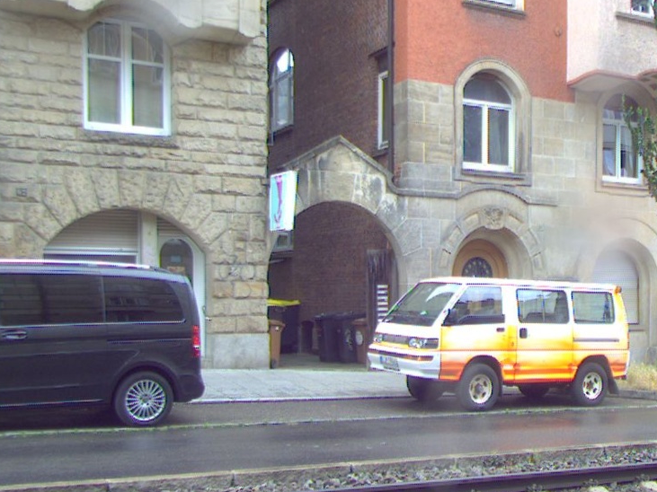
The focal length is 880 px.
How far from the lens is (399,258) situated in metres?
17.9

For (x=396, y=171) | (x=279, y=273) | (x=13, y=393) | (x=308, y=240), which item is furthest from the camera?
(x=279, y=273)

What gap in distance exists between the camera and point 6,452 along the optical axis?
8.49 meters

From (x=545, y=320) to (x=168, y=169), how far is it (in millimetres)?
6989

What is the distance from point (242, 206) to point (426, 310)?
195 inches

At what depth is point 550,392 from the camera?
14.8 meters

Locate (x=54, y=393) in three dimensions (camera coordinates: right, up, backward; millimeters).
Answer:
(-3109, -1644, -10450)

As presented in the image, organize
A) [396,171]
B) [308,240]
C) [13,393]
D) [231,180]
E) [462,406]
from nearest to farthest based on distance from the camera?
[13,393] → [462,406] → [231,180] → [396,171] → [308,240]

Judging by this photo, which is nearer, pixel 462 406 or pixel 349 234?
pixel 462 406

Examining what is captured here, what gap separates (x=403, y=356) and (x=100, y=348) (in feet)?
14.0

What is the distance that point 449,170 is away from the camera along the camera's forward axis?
18.4 metres

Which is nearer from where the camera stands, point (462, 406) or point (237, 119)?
point (462, 406)

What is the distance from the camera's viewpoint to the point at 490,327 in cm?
1308

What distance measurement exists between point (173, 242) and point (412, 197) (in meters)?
5.70

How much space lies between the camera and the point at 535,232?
19235 millimetres

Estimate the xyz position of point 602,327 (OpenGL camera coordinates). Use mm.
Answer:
(4519, -1266, -14111)

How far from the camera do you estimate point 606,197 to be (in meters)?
20.2

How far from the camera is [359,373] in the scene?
15.9 meters

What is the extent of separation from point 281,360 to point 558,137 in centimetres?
781

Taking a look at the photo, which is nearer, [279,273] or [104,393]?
[104,393]

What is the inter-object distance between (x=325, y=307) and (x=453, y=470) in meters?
11.9

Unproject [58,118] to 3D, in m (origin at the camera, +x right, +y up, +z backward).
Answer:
(-4.34, 1.97, -15.27)

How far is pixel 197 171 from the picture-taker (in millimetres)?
16158
